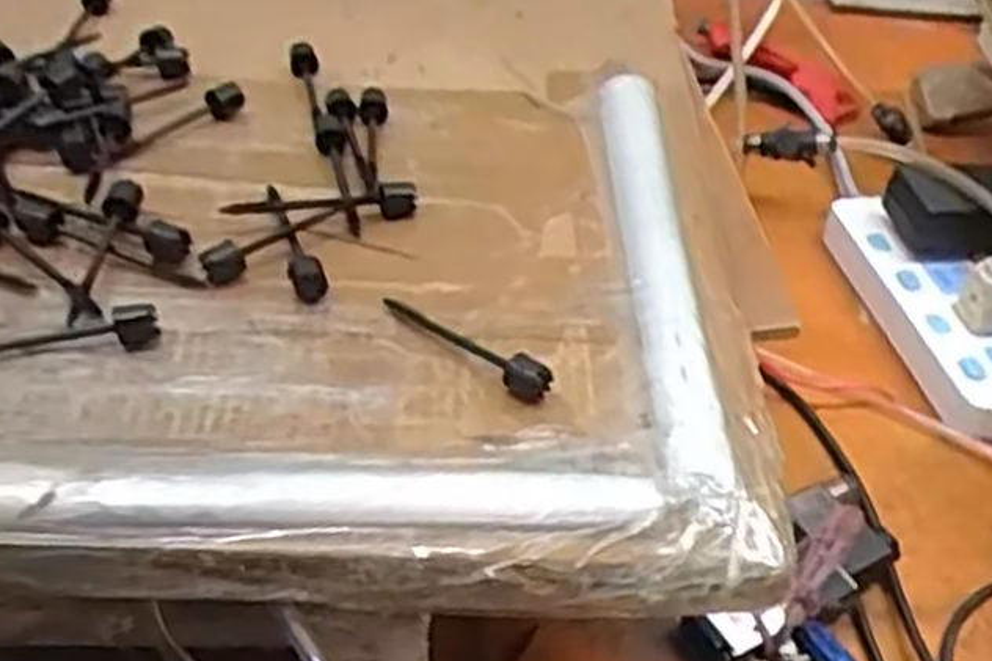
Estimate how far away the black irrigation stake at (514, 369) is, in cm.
48.8
